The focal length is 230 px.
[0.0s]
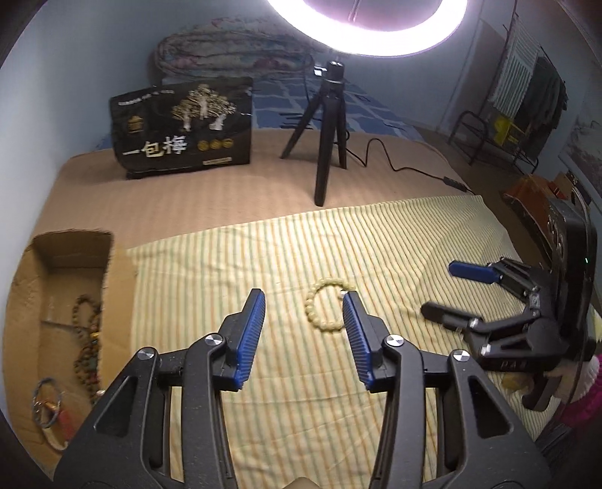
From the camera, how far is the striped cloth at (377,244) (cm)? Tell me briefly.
It's 28.9 cm away.
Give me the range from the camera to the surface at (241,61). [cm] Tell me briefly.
The camera is 73.8 cm from the surface at (241,61).
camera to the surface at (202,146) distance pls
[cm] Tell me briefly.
It's 31.2 cm away.
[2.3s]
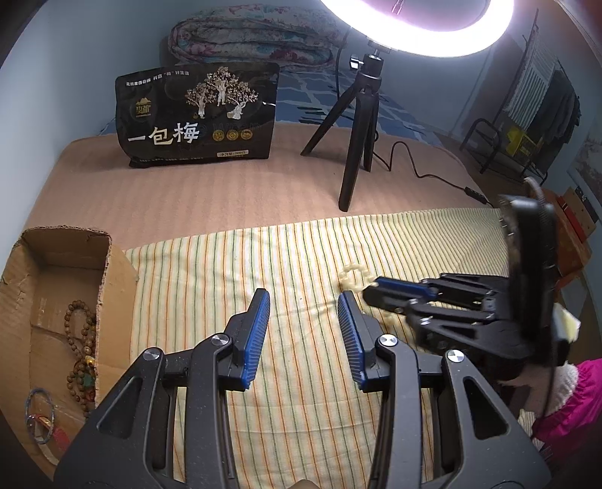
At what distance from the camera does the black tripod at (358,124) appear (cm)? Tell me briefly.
25.1 cm.
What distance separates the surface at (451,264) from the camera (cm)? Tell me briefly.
Looks like 26.6 cm.
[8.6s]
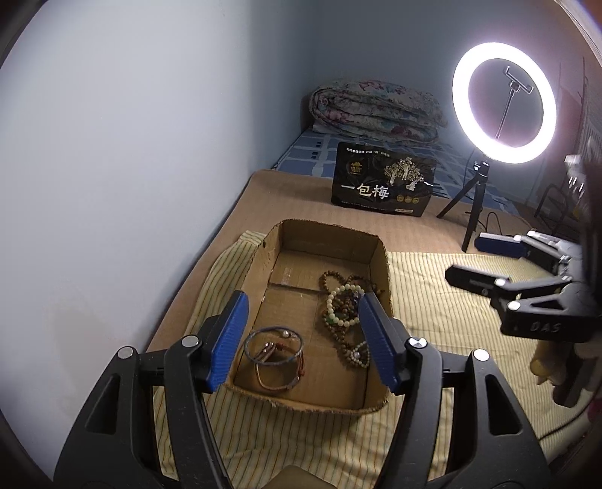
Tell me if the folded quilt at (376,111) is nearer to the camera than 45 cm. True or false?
false
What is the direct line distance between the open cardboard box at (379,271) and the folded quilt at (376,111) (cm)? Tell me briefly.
98.5 cm
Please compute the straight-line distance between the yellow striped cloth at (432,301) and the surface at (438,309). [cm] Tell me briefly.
I'd say 1.8 cm.
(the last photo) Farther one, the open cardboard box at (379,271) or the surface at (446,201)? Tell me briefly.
That would be the surface at (446,201).
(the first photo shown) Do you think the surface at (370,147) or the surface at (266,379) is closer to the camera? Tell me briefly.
The surface at (266,379) is in front.
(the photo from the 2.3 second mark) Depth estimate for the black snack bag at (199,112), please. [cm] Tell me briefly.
Close to 25.4 cm.
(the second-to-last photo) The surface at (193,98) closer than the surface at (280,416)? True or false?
false
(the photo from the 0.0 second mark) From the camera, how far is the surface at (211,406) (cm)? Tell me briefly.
4.5 cm, roughly.
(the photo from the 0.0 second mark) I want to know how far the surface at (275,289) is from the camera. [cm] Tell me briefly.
23.2 cm.
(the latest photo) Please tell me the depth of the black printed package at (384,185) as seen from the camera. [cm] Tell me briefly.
48.7 cm from the camera.
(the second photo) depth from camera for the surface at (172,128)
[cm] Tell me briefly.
The camera is 25.5 cm from the surface at (172,128).
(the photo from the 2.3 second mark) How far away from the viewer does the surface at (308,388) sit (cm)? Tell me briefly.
The surface at (308,388) sits about 15.9 cm away.
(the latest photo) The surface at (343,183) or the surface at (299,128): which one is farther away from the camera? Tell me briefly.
Looks like the surface at (299,128).
